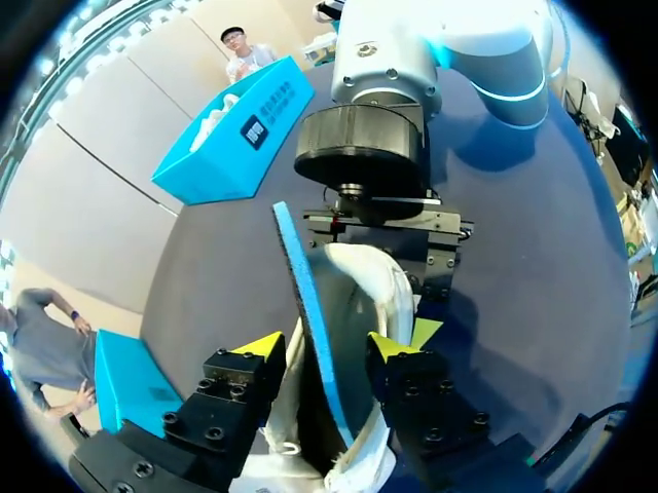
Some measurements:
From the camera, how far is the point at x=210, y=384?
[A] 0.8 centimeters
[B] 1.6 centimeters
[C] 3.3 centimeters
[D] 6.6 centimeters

D

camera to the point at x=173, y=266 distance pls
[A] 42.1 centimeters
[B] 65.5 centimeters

A

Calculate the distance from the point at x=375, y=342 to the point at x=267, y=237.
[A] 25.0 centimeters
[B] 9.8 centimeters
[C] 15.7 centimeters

A

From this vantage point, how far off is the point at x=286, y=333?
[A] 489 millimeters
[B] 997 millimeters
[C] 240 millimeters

C

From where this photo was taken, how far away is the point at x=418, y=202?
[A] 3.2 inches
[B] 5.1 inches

B

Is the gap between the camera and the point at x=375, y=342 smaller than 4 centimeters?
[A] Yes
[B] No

B

